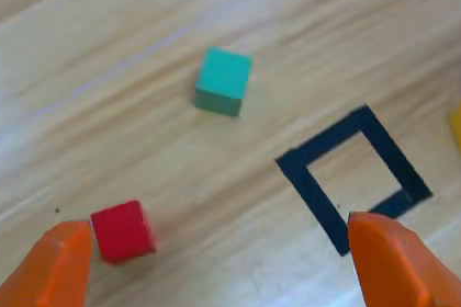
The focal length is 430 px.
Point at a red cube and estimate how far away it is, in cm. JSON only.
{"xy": [121, 226], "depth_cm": 33.7}
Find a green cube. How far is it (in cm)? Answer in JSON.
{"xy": [221, 89], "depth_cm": 35.9}
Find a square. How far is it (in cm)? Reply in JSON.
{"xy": [294, 162], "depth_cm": 38.8}
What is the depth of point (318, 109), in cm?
39.7
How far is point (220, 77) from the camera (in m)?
0.361
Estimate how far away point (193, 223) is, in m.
0.379
